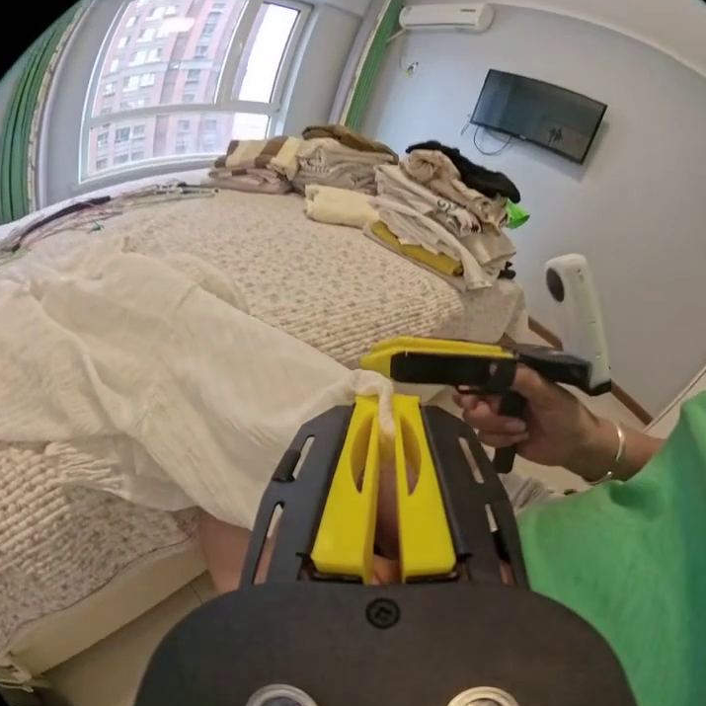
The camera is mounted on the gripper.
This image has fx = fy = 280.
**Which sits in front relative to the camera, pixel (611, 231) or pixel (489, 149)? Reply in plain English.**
Pixel (611, 231) and pixel (489, 149) differ in depth, and the closer of them is pixel (611, 231).

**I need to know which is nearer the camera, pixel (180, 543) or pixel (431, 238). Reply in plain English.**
Pixel (180, 543) and pixel (431, 238) differ in depth, and the closer of them is pixel (180, 543).

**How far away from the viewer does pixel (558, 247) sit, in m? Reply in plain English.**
From the lens, pixel (558, 247) is about 1.72 metres away.

